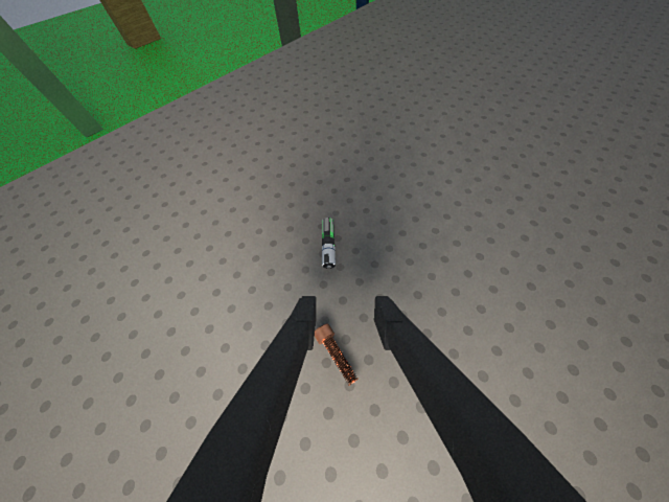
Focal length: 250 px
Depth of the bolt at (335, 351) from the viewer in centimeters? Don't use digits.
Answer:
sixteen centimetres
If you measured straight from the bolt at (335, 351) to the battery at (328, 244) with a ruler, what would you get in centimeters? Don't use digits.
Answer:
eight centimetres
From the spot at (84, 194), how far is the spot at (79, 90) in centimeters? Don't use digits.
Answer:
two hundred thirty-nine centimetres
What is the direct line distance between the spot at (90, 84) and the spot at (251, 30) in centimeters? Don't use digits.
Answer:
one hundred thirty centimetres
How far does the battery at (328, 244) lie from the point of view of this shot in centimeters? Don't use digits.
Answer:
twenty centimetres
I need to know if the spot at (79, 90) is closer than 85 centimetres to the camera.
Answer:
no
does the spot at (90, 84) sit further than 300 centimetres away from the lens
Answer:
no
